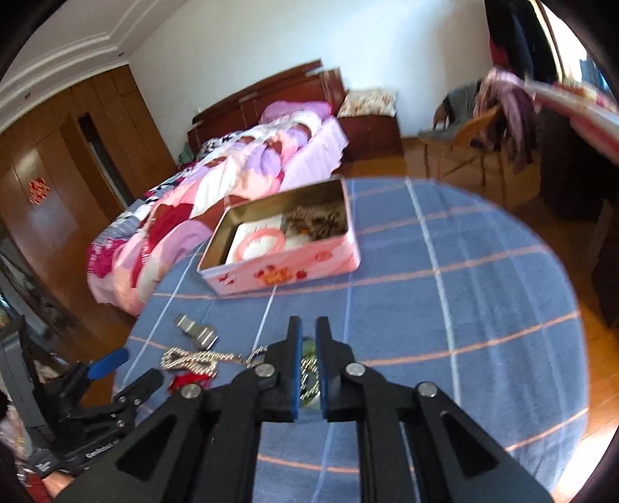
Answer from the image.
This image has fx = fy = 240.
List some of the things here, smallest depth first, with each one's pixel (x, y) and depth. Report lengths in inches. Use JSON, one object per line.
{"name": "silver bead chain", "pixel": [309, 363], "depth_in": 7.1}
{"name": "red tassel", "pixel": [178, 381], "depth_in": 8.1}
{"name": "silver bead chain", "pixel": [200, 362], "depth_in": 9.0}
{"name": "pink ring", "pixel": [279, 245], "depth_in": 12.9}
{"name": "floral tin box", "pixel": [305, 233], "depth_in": 13.2}
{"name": "wooden chair", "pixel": [462, 139], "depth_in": 29.4}
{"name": "colorful patchwork blanket", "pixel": [127, 262], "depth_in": 33.1}
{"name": "brown wooden nightstand", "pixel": [372, 136], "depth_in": 71.2}
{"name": "purple pillow", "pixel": [276, 110], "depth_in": 72.2}
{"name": "wooden bed", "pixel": [243, 110], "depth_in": 84.3}

